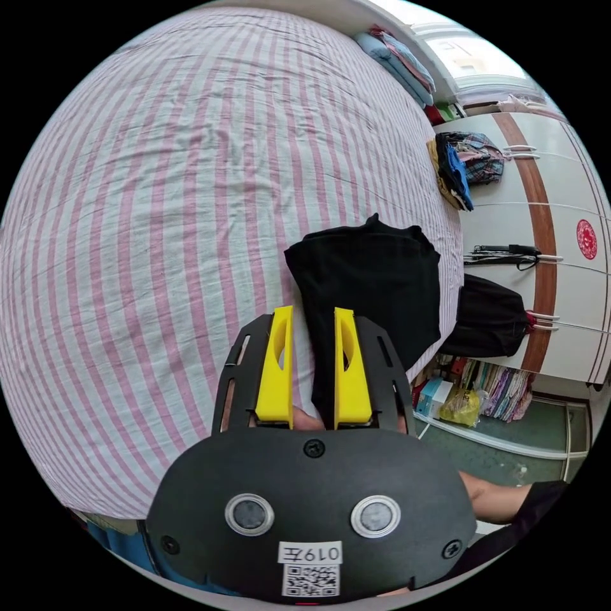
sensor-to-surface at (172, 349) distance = 16.6 cm
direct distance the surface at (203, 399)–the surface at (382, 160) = 60.9 cm
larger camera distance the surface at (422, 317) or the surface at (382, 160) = The surface at (422, 317)
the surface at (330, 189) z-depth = 26.1 cm
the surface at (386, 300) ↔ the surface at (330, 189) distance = 24.2 cm
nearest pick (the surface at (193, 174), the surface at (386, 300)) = The surface at (193, 174)
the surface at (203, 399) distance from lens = 19.1 cm
